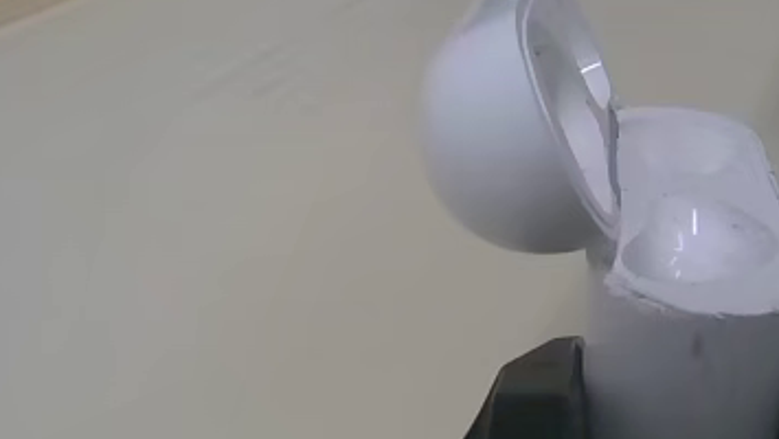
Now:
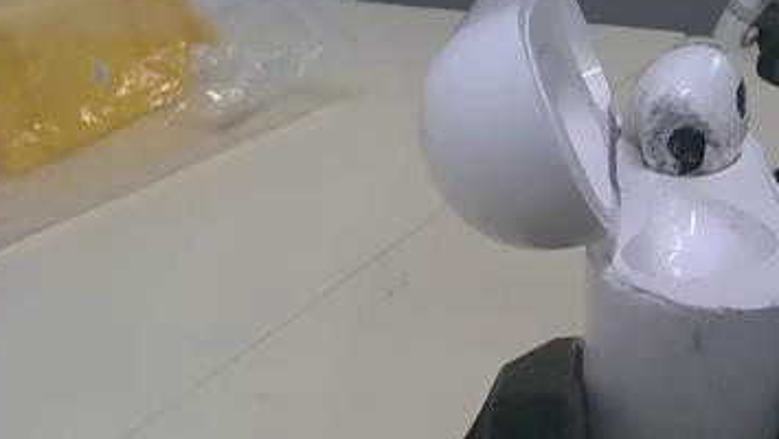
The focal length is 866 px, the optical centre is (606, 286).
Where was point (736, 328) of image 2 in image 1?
moved
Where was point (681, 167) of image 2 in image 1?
moved
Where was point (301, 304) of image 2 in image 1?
[166, 114]
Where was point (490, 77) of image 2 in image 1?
moved
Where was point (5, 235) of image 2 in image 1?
out of view
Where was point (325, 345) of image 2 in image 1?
[184, 149]
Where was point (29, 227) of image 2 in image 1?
out of view
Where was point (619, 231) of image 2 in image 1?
moved
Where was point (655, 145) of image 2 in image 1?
moved
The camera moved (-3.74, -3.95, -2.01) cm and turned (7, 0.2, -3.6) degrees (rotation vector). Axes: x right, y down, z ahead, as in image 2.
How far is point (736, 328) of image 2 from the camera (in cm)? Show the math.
In image 1: it moved, so can't triangulate
Estimated depth ≈ 7.1 cm
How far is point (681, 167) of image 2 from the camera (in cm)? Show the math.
In image 1: it moved, so can't triangulate
Estimated depth ≈ 8.1 cm
